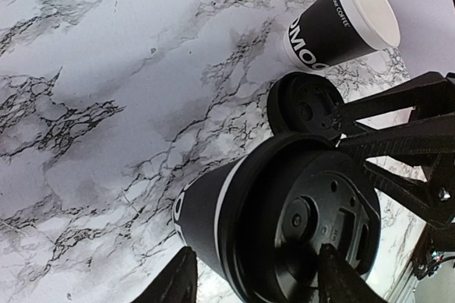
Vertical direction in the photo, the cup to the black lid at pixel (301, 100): down.
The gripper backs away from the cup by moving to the left.
